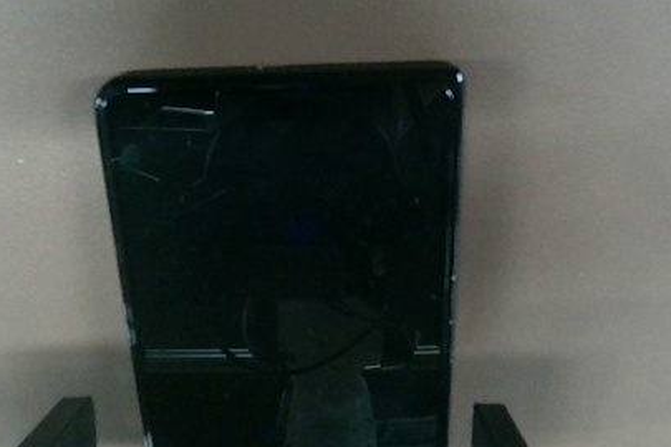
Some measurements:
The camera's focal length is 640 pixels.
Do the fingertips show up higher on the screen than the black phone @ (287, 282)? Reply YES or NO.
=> NO
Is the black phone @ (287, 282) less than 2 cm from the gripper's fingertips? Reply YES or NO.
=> NO
